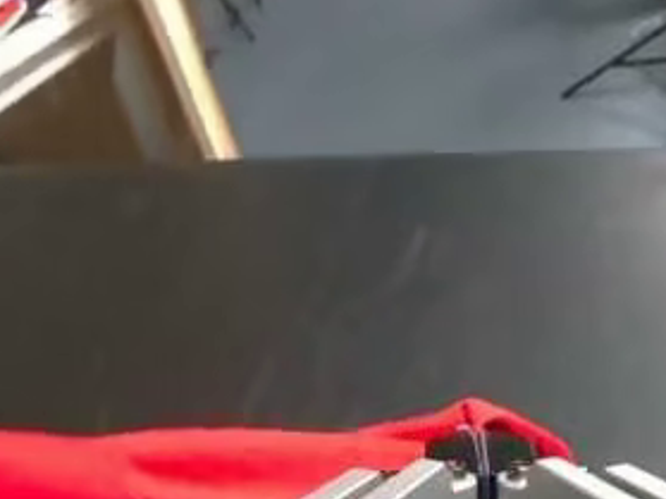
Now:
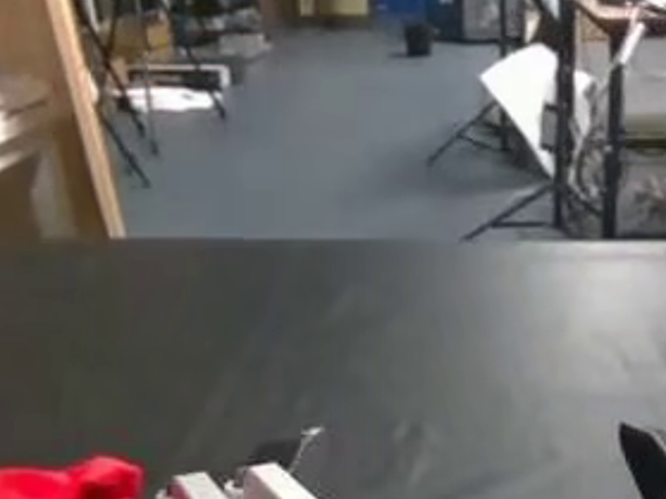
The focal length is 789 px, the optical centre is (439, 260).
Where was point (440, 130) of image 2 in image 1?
out of view
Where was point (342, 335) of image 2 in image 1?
[407, 305]
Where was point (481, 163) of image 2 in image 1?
out of view
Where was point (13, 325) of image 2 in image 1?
[43, 290]
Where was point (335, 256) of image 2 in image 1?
[406, 182]
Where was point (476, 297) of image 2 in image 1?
[577, 242]
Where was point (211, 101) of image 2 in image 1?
out of view
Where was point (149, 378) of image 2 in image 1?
[179, 369]
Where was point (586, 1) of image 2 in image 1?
out of view
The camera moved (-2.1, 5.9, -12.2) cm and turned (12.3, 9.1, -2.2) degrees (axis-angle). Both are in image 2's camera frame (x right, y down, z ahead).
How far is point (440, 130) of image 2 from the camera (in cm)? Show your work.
Same point in image 1: out of view, so can't triangulate
Depth by eye ≈ 391.8 cm
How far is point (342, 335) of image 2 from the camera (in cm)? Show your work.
Same point in image 1: (407, 305)
Lens distortion: small
With the camera's turn undone = (407, 305) rotated by (-12.3, -9.1, 2.2) degrees = (270, 479)
Parallax in y = 479 - 335 = 144 px
Pixels from centre = 479 - 260 = 219 px
Depth = (focal length × move down - pixels from centre × move ahead) / parallax = (789 × 5.9 - 219 × (-12.2)) / 144 = (4655.1 - (-2671.8)) / 144 = 7326.9 / 144 = 50.9 cm
